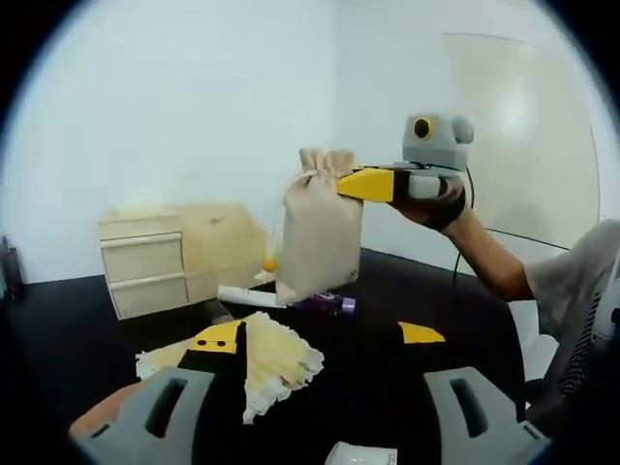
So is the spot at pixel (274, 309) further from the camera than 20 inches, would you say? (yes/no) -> No.
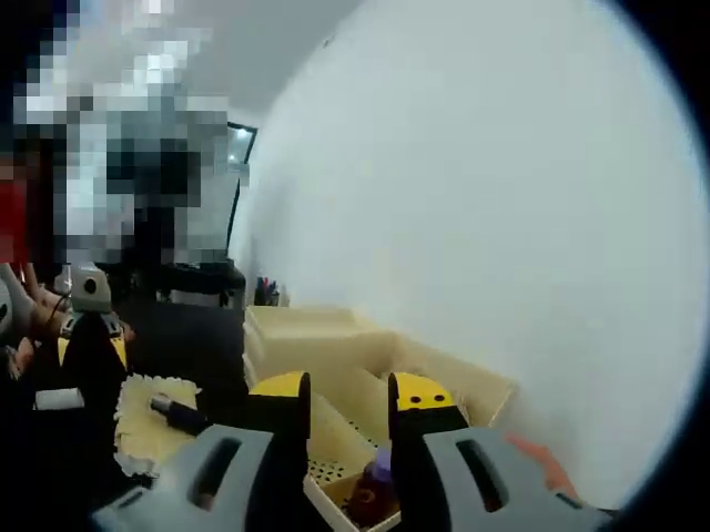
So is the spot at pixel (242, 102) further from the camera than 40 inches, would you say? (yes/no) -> Yes.
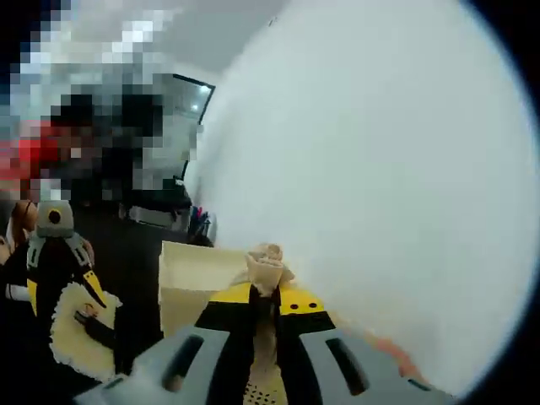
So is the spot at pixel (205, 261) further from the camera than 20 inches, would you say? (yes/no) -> No.
